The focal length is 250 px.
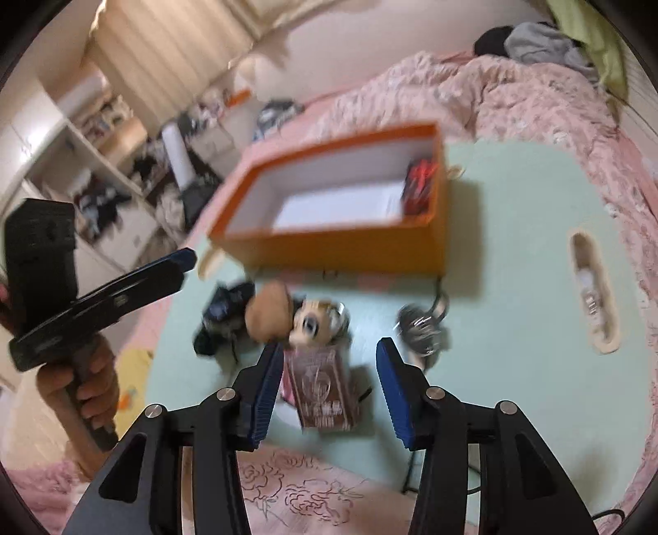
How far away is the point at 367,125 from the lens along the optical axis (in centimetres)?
61.8

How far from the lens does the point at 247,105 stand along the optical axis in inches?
51.26

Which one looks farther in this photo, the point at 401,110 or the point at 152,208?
the point at 152,208

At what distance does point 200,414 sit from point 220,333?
0.176 meters

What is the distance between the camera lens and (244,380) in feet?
0.271

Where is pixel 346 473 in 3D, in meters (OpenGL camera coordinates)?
(0.012, -0.129, -0.132)

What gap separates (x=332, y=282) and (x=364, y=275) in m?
0.030

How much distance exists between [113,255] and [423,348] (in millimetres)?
2119

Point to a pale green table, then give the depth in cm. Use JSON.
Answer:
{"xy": [513, 230], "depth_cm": 16.7}

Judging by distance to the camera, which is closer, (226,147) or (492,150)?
(492,150)

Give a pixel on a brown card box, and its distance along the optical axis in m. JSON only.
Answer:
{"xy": [324, 390], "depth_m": 0.151}

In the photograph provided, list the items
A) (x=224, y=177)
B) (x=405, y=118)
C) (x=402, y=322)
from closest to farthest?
1. (x=402, y=322)
2. (x=405, y=118)
3. (x=224, y=177)

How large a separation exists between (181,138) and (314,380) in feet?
6.325

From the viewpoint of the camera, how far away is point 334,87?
1.188 metres

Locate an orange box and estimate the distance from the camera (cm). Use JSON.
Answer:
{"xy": [341, 251], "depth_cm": 19.3}

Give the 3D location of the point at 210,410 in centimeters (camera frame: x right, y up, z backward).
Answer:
(-3.6, -4.0, -6.4)

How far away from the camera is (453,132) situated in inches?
15.37

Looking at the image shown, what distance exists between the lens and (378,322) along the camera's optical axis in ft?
0.622

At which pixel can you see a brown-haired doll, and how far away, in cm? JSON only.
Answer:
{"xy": [271, 309], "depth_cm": 20.4}

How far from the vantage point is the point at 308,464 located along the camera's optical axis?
0.465 ft

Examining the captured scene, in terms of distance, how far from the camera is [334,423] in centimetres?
14.3
